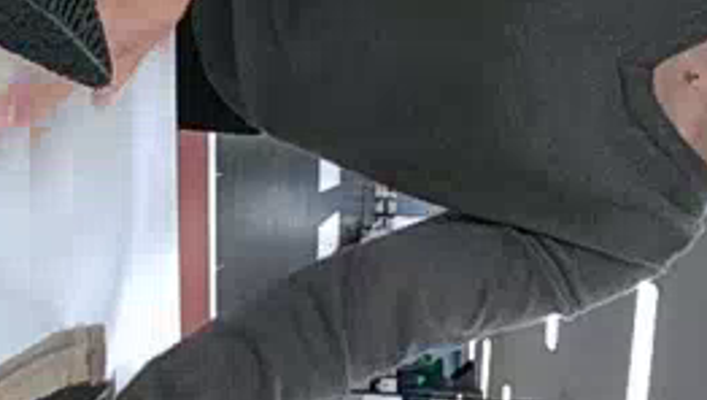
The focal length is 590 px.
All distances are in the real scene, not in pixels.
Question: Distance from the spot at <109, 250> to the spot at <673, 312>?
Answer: Roughly 3.94 meters

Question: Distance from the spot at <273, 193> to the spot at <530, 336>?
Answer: Roughly 4.53 meters

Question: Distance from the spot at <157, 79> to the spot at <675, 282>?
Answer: Roughly 3.87 meters

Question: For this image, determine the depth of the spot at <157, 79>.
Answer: Roughly 0.53 meters

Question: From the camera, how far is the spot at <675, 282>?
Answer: Roughly 3.65 meters

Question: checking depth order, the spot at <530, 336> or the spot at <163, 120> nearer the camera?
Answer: The spot at <163, 120>

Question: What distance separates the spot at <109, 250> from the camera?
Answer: Roughly 0.45 meters

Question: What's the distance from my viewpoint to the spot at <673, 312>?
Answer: Roughly 3.65 meters

